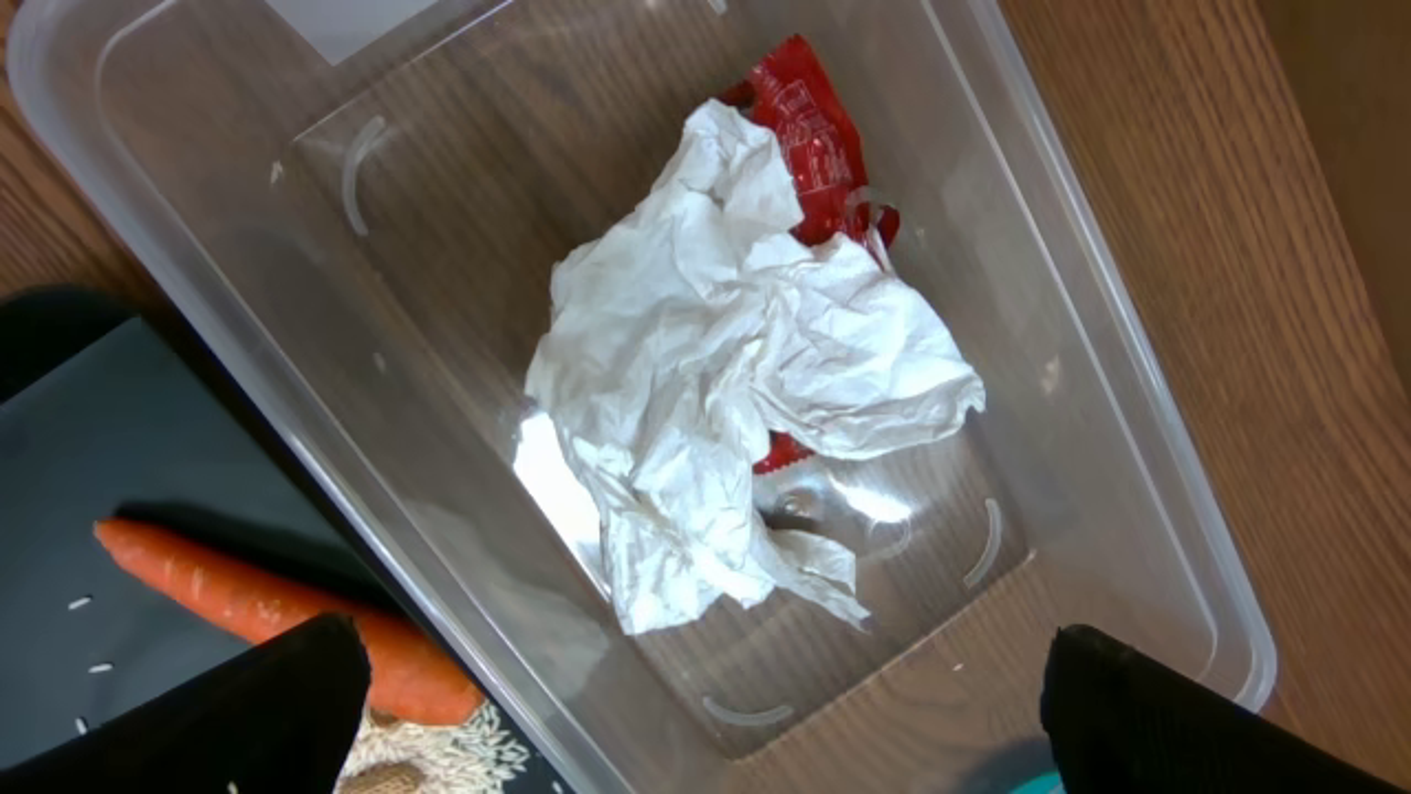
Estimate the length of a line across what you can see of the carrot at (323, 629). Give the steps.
Physical size ~ 13.1 cm
Endpoints: (113, 520), (475, 708)
Size in pixels = sqrt((475 - 113)**2 + (708 - 520)**2) = 408 px
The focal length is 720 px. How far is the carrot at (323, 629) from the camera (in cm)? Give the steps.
Distance = focal length * physical size / size in pixels = 720 * 13.1 / 408 = 23.1 cm
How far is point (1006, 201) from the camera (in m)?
0.203
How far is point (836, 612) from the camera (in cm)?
26.8
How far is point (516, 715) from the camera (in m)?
0.235
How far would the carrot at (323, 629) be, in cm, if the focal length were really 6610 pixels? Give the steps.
Distance = focal length * physical size / size in pixels = 6610 * 13.1 / 408 = 212.2 cm
